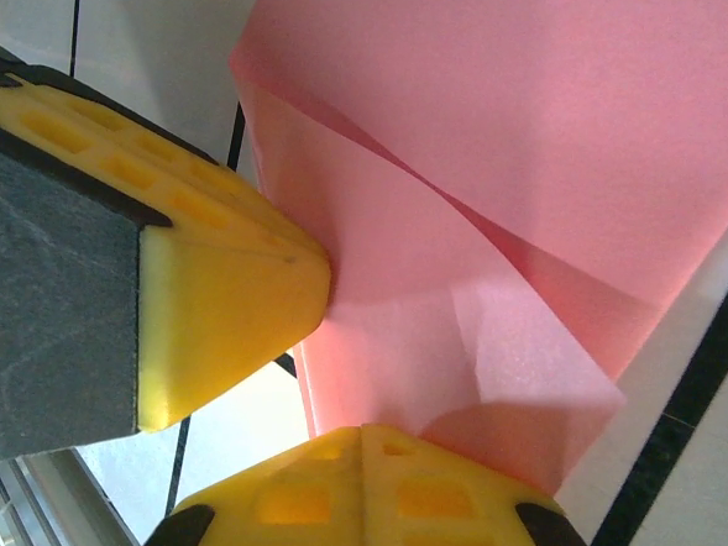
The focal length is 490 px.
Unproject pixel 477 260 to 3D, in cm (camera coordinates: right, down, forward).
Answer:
(1.8, -0.2, 7.9)

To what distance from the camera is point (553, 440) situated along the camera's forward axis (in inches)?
2.89

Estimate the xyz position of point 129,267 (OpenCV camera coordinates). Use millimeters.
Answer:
(-32, -1, 64)

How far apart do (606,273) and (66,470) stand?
0.832ft

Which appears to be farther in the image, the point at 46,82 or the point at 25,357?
the point at 46,82

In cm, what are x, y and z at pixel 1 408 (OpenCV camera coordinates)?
(-5.2, 1.9, 6.8)

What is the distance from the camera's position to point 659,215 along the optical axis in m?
0.063

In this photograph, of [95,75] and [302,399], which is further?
[95,75]

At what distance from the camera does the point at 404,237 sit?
0.087 metres

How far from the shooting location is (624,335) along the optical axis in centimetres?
6.7

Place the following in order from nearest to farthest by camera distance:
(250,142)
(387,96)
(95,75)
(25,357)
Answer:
(25,357) < (387,96) < (250,142) < (95,75)

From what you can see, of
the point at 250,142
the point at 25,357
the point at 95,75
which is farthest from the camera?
the point at 95,75

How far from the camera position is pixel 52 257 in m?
0.062

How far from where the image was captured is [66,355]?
2.64 inches

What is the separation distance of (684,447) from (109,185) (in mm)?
85

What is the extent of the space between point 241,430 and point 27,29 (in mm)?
187

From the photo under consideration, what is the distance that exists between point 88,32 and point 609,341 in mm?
179

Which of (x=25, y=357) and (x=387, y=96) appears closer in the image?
(x=25, y=357)

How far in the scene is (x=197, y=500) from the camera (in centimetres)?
6.5

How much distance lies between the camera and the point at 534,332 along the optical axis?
7.4 cm

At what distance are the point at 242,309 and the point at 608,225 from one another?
2.19 inches

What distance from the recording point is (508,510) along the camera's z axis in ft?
0.201
